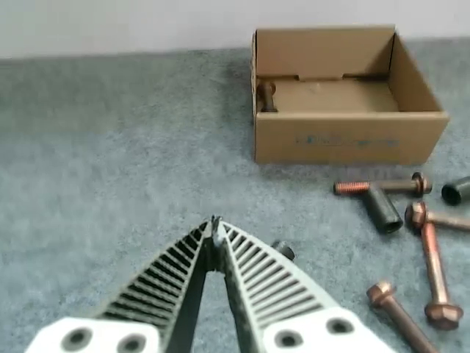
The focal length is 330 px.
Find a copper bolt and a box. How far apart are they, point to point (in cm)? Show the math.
Copper bolt: pixel (418, 215), depth ≈ 24.3 cm
Box: pixel (355, 102), depth ≈ 35.4 cm
Difference in the image plane ≈ 10.7 cm
Depth difference = 35.4 − 24.3 = 11.1 cm
Total distance = √(difference in the image plane² + depth difference²) = √(10.7² + 11.1²) = 15.4 cm
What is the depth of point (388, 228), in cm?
24.4
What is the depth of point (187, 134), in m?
0.330
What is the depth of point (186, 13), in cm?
41.3
